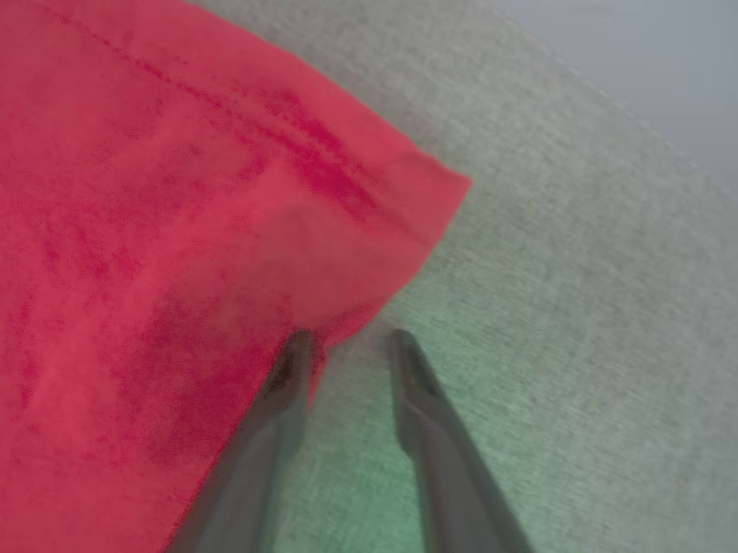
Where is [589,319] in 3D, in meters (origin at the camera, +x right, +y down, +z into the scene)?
(0.067, 0.013, 0.120)

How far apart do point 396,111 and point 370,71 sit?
0.013m

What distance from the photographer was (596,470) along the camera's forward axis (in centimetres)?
11.7

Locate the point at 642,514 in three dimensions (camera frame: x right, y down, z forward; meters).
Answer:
(0.084, 0.073, 0.119)

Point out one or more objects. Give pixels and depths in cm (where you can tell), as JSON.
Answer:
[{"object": "garment", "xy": [43, 231]}, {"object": "bare tabletop", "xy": [580, 269], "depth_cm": 12.0}]

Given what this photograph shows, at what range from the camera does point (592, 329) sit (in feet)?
0.394

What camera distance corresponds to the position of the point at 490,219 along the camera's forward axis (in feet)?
0.369

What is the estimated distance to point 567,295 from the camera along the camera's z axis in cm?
11.9

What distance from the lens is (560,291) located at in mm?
118

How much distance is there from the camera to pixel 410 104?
0.106 meters

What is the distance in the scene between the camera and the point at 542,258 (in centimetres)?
11.7

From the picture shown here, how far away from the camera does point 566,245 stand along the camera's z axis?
118 mm
